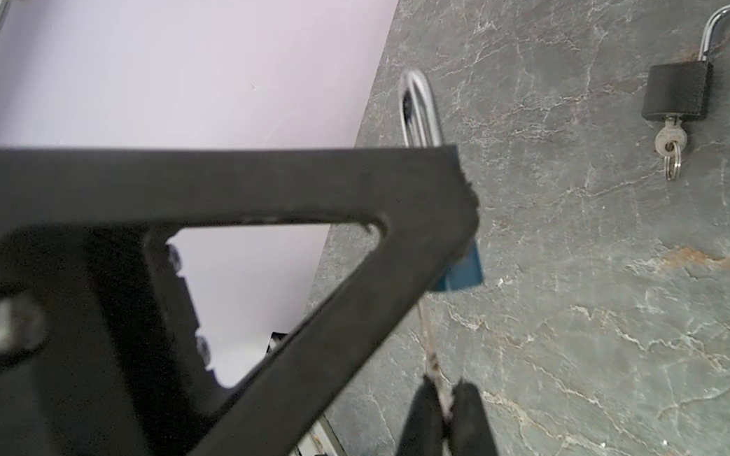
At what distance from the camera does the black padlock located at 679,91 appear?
The camera depth at the black padlock located at 679,91 is 21.7 centimeters.
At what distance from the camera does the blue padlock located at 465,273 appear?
The camera depth at the blue padlock located at 465,273 is 8.7 centimeters.
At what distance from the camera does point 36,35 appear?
The camera depth at point 36,35 is 52.4 centimeters.
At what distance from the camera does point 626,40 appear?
The camera depth at point 626,40 is 26.2 centimeters.
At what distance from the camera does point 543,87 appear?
The camera depth at point 543,87 is 32.2 centimeters.
